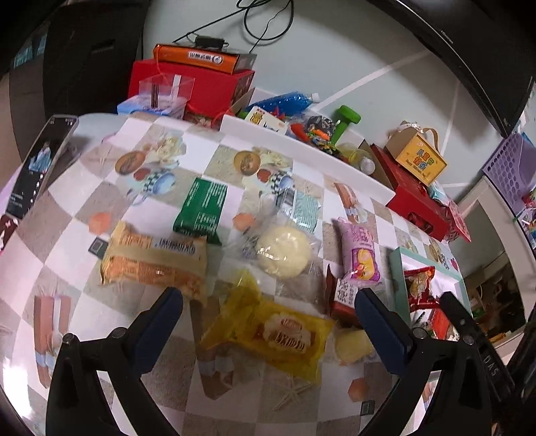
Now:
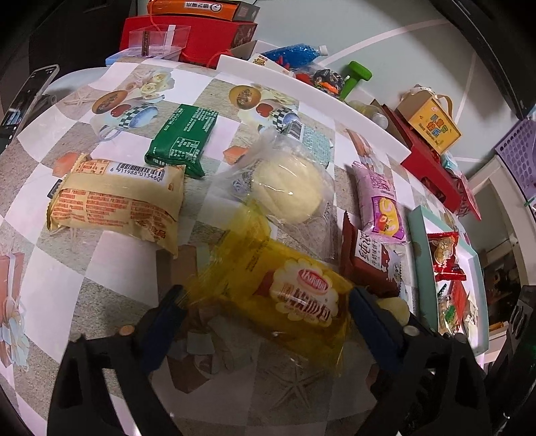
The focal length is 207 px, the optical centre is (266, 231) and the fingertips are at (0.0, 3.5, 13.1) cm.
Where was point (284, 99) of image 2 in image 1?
[280, 161]
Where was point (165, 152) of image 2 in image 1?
[190, 226]
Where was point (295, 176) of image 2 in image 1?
[288, 245]
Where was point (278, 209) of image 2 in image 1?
[276, 269]
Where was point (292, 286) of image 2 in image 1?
[276, 331]
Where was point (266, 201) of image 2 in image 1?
[267, 263]
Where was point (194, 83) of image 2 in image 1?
[203, 149]
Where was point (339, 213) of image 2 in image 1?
[325, 265]
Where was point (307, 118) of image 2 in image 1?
[300, 179]
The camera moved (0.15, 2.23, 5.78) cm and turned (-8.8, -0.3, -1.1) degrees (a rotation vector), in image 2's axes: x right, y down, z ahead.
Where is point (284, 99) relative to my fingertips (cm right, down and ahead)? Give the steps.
Match in image 1: (280, 161)
Lens distortion: too large to triangulate
Depth ≈ 24.3 cm
Right of the camera ≈ 2.5 cm
Down from the camera ≈ -18.3 cm
Offset = (right, down, depth) - fingertips = (2.5, -18.3, 24.3) - (0.0, 3.5, 13.1) = (2.5, -21.8, 11.2) cm
Between the fingers? no
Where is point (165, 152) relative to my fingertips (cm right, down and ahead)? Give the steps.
Match in image 1: (190, 226)
Lens distortion: too large to triangulate
Depth ≈ 12.8 cm
Right of the camera ≈ -7.3 cm
Down from the camera ≈ -5.7 cm
Offset = (right, down, depth) - fingertips = (-7.3, -5.7, 12.8) - (0.0, 3.5, 13.1) = (-7.3, -9.2, -0.3) cm
Between the fingers? no
